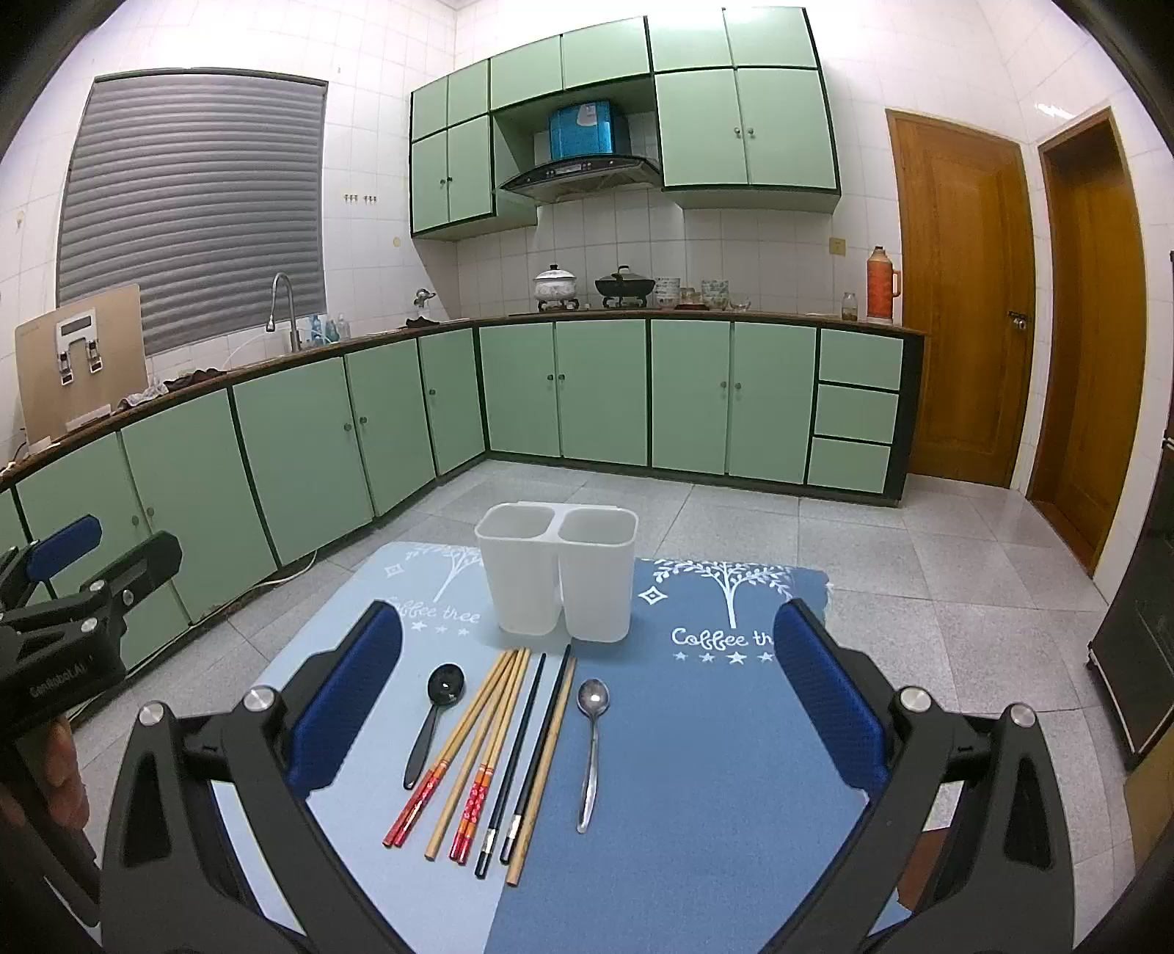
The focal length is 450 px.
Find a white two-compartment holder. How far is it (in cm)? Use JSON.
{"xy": [548, 558], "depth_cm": 41.4}
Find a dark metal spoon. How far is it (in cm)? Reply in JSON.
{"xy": [446, 684], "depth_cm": 37.5}
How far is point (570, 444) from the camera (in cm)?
228.1
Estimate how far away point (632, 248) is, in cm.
226.4
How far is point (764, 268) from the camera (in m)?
2.023
